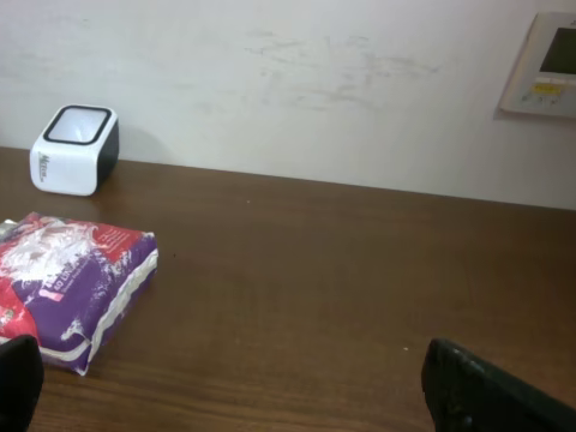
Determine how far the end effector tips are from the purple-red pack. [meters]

0.220 meters

